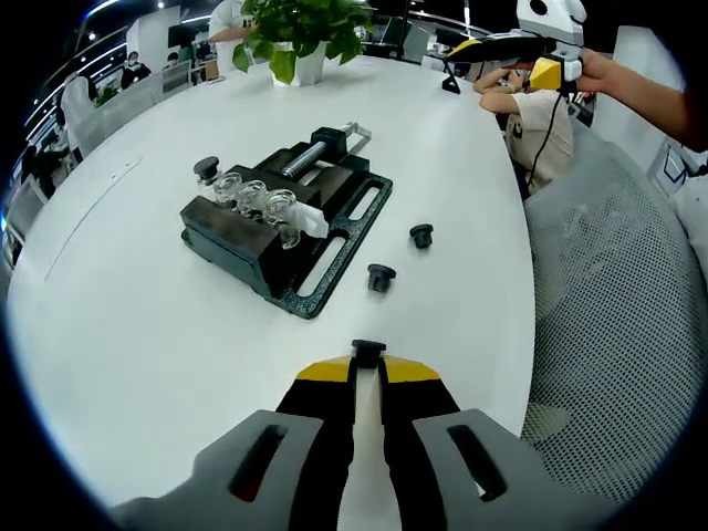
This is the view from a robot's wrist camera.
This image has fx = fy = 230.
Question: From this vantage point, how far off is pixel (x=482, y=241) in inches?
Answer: 7.7

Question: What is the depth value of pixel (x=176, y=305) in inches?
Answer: 5.0

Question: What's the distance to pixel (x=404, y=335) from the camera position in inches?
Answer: 5.4

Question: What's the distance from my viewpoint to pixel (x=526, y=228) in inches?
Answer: 8.6

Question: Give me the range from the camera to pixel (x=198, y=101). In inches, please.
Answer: 17.0

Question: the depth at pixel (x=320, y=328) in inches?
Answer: 5.3

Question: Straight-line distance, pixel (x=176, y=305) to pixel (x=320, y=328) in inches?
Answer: 4.2

